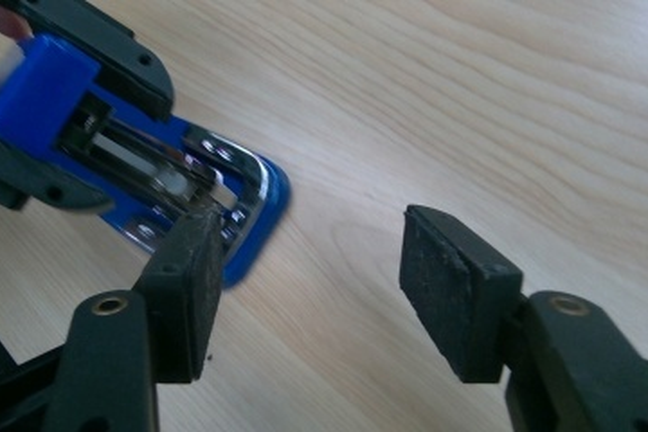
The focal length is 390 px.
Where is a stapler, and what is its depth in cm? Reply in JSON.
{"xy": [24, 155], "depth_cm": 8.7}
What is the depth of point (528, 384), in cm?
6.4
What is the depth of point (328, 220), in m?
0.16
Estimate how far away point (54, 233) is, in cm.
18.2
